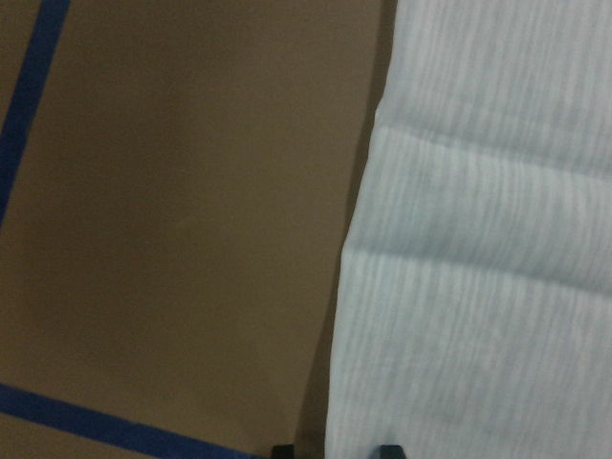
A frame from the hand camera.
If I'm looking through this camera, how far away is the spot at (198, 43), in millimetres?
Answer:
approx. 156 millimetres
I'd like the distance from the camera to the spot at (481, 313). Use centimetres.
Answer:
approx. 15.2 centimetres
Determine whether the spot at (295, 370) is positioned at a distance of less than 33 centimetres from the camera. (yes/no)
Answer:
yes
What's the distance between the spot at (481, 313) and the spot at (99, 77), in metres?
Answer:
approx. 0.156 metres
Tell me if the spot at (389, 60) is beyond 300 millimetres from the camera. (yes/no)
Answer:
no
